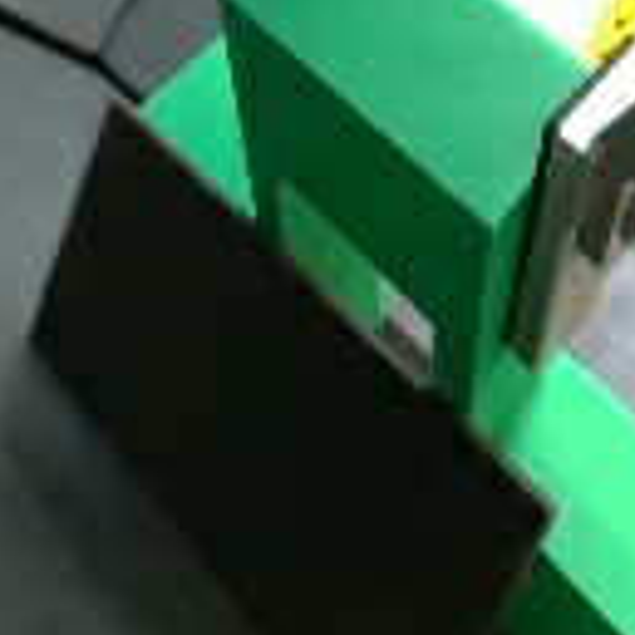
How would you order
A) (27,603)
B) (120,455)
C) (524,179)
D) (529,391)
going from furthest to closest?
(529,391)
(120,455)
(524,179)
(27,603)

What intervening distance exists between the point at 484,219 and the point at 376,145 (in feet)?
0.091

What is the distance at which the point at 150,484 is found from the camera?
167mm

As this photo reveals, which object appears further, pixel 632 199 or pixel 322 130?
pixel 322 130

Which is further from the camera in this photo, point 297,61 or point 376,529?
point 297,61

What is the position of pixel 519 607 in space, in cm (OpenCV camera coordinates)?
(5.7, 6.1, 21.3)

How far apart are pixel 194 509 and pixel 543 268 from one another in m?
0.081

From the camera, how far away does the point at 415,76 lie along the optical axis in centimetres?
16.5

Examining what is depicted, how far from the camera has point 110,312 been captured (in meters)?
0.176

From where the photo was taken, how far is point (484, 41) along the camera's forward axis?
0.168 m

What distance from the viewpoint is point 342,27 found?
17.3 cm

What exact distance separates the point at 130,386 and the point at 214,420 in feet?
0.078

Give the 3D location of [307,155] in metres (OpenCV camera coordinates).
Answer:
(-0.002, -0.029, 0.187)

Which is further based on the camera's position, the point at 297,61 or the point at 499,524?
the point at 297,61

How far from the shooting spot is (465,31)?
169mm

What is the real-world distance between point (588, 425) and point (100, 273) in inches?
5.17

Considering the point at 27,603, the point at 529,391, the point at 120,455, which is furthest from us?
the point at 529,391

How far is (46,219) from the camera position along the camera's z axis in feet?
0.848

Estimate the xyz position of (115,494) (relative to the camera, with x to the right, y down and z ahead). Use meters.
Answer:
(-0.041, 0.027, 0.159)

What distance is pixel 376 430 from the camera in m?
0.140

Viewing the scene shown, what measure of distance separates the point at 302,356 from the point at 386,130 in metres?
0.040

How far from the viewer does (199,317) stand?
0.163 meters

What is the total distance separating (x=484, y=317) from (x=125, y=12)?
0.441 m
